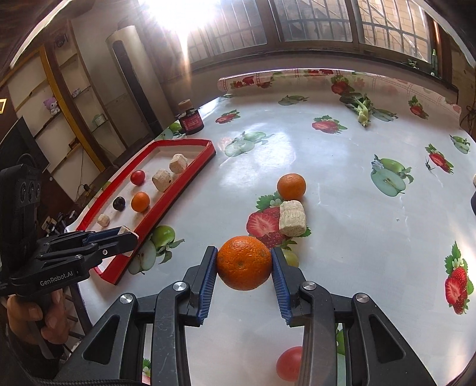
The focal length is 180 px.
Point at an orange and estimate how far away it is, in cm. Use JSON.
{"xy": [243, 259], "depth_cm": 10.4}
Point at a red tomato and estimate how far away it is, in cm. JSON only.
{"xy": [137, 177], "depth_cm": 33.1}
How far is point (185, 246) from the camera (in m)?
0.219
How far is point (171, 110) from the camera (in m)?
1.959
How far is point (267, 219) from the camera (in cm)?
21.6
